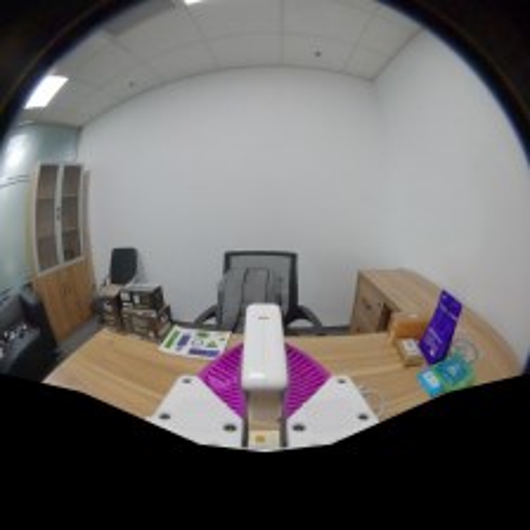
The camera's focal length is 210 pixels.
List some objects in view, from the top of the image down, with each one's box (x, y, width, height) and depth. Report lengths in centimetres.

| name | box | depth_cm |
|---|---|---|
| black office chair | [90, 248, 47, 76] | 165.7 |
| black office chair | [194, 251, 130, 85] | 115.1 |
| gray backpack | [218, 267, 68, 67] | 101.0 |
| wooden cabinet | [350, 272, 50, 62] | 102.0 |
| cardboard box | [121, 284, 45, 28] | 50.3 |
| cardboard box | [99, 284, 26, 50] | 50.6 |
| cardboard box | [121, 305, 52, 38] | 51.5 |
| orange box | [388, 312, 45, 29] | 50.1 |
| printed paper sheet | [159, 324, 73, 33] | 55.5 |
| small yellow box | [393, 338, 31, 29] | 43.2 |

